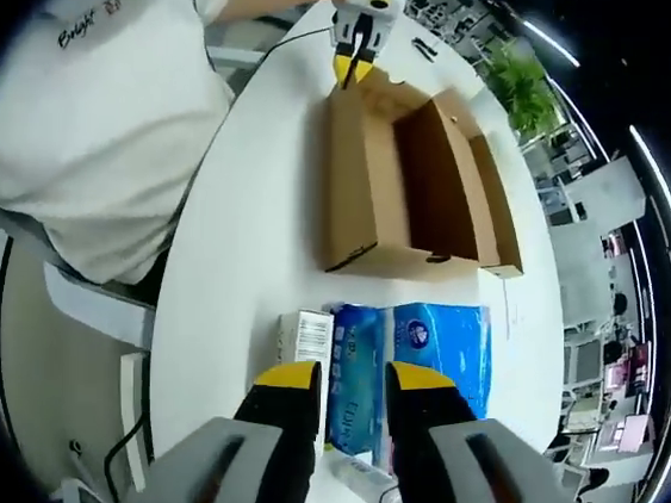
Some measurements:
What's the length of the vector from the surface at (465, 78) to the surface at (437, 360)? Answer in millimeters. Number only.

1410

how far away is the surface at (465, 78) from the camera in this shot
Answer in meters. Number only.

0.949

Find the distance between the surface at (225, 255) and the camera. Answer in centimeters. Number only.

22.0

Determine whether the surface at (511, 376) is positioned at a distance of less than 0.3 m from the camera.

no

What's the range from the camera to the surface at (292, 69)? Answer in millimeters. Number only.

342

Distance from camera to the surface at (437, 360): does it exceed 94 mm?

yes

